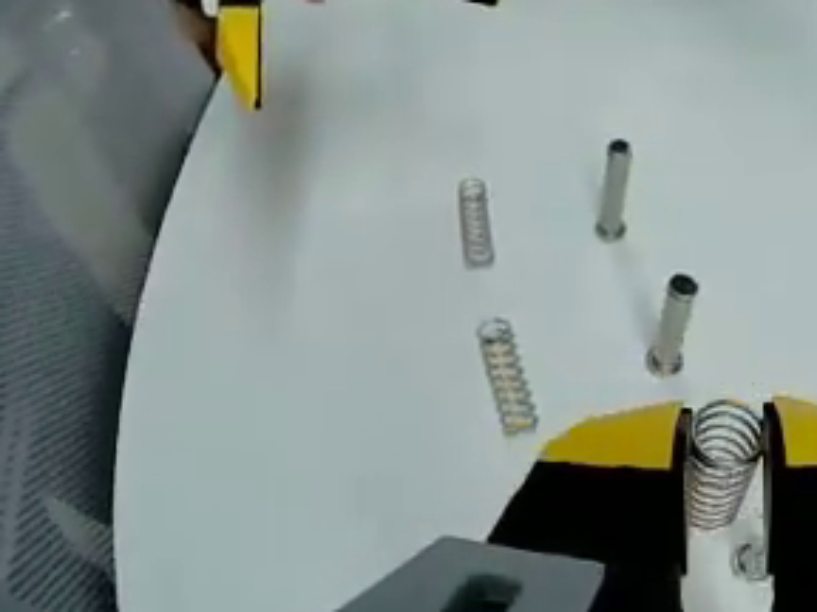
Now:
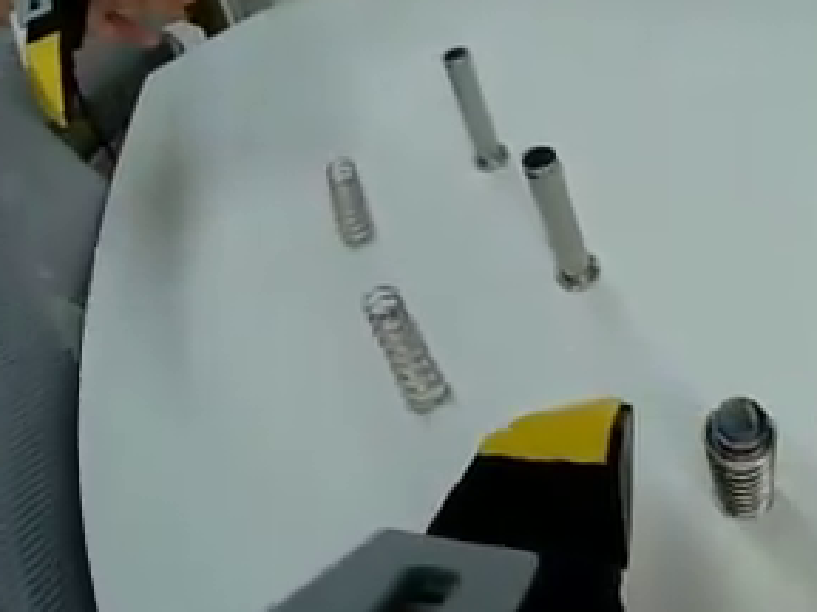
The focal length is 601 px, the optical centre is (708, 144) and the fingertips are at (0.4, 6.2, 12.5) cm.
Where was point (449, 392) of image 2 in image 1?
[534, 422]
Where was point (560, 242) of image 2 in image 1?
[664, 337]
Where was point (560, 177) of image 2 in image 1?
[690, 304]
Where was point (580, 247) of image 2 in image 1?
[675, 346]
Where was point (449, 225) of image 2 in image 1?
[562, 277]
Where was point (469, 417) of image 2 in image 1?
[540, 437]
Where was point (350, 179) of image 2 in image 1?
[478, 199]
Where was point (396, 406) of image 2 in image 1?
[490, 423]
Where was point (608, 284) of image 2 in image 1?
[684, 376]
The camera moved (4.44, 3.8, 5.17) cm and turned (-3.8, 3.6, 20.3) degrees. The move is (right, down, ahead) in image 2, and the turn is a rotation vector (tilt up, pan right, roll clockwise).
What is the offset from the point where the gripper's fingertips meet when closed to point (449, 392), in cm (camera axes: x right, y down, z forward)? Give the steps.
Match in image 1: (534, 422)
Lens distortion: too large to triangulate
Estimated depth: about 17.6 cm
Right of the camera: about -8.7 cm
Down from the camera: about 8.3 cm
From the fingertips = (right, down, depth) - fingertips = (-8.7, 8.3, 17.6) - (0.4, 6.2, 12.5) = (-9.1, 2.1, 5.1) cm
Would the fingertips close on that exact spot? no
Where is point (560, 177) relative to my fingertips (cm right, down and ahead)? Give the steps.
Match in image 1: (690, 304)
Lens distortion: small
Without the rotation = (690, 304) rotated by (3.8, -3.6, -20.3) degrees = (702, 266)
Shift in x = 702 - 560 = 142 px
Pixels from centre = 702 - 708 = -6 px
Depth = (focal length * move right - pixels from centre * move ahead) / shift = (601 * 4.44 - (-6) * 5.17) / 142 = (2668.44 - (-31.02)) / 142 = 2699.46 / 142 = 19.0 cm
Right of the camera = (x - centre x) * depth / focal length = (560 - 708) * 19.0 / 601 = -4.7 cm
Down from the camera = (y - centre y) * depth / focal length = (177 - 144) * 19.0 / 601 = 1.0 cm
From the fingertips = (right, down, depth) - fingertips = (-4.7, 1.0, 19.0) - (0.4, 6.2, 12.5) = (-5.1, -5.2, 6.5) cm
Would the fingertips close on that exact spot? no
